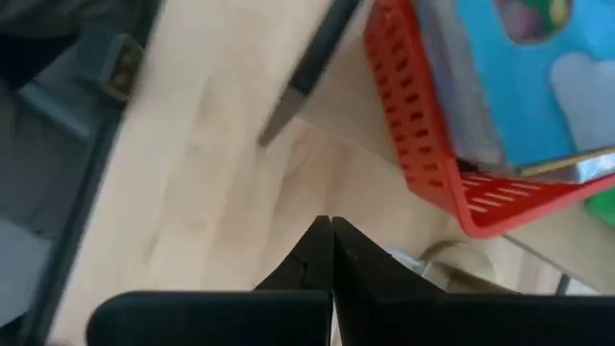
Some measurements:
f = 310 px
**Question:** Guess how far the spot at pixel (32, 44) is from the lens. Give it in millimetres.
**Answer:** 257 mm

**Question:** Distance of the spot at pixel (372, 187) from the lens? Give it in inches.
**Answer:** 12.6 in

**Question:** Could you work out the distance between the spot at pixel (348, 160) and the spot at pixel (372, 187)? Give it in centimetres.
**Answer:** 3.8 cm

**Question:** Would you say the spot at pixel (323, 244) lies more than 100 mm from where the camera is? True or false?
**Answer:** False

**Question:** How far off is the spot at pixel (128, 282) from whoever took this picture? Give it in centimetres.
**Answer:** 26.8 cm

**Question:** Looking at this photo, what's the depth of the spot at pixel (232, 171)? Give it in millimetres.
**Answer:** 290 mm

